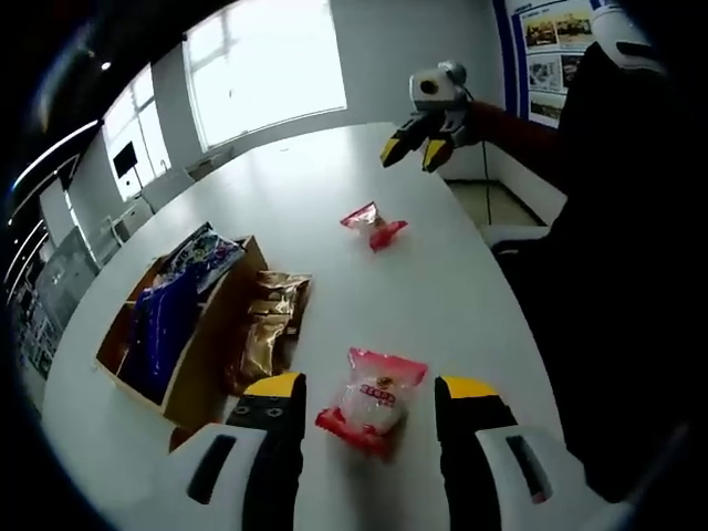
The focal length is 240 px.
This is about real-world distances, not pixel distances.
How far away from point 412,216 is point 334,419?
262 mm

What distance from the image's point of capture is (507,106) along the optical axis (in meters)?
1.480

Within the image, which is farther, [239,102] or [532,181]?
[239,102]

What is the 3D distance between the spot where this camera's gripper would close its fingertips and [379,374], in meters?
0.017

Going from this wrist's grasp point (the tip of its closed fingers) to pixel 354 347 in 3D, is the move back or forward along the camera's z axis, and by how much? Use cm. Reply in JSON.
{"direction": "forward", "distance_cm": 4.4}

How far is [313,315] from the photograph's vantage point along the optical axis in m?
0.196

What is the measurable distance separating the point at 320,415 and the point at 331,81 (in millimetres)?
2409

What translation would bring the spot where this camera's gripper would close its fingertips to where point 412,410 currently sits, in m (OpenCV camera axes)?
(0.031, 0.039, 0.001)

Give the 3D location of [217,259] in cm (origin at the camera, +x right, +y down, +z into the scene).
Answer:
(-14.2, -0.9, 18.8)

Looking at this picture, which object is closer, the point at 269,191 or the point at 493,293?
the point at 493,293

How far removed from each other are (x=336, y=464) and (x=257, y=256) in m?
0.215

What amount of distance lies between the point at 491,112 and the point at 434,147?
15.5 cm

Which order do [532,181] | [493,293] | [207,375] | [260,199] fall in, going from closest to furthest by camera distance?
[207,375], [493,293], [260,199], [532,181]

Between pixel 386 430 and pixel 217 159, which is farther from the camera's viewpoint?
pixel 217 159

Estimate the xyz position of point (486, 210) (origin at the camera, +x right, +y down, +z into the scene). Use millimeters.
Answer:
(972, -478, 1679)

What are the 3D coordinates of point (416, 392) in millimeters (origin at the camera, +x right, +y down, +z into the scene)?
(32, 80, 135)

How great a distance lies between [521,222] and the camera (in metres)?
1.504

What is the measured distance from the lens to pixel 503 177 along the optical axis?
1896mm

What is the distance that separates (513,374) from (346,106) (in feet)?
7.551

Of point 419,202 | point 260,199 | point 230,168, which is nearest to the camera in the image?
point 419,202

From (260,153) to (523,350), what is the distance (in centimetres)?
144.4

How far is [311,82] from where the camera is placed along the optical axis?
64.01 inches

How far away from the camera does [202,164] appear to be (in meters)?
1.725

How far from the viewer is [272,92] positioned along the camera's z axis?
165.6cm

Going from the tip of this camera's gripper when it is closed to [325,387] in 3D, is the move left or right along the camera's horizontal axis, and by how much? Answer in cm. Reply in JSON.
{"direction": "left", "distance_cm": 2.6}

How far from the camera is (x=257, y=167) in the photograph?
30.36 inches

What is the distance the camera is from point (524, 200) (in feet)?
5.347
